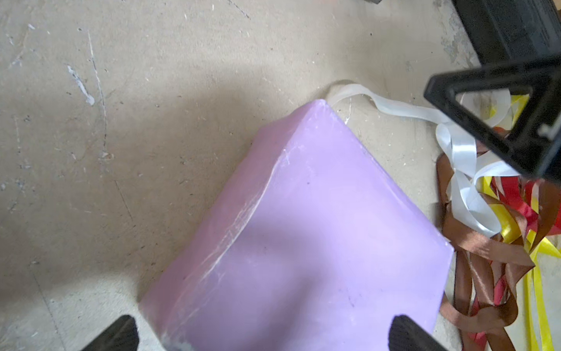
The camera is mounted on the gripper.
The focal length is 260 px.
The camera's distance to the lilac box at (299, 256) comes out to 0.12 m.
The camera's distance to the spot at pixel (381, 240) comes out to 0.15 m.
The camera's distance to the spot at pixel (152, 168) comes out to 0.17 m.
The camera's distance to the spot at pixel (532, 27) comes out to 0.38 m.
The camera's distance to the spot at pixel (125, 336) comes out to 0.08 m.
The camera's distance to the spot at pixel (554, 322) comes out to 0.38 m.
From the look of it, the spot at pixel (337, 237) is 0.13 m from the camera.
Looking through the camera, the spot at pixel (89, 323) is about 0.13 m away.
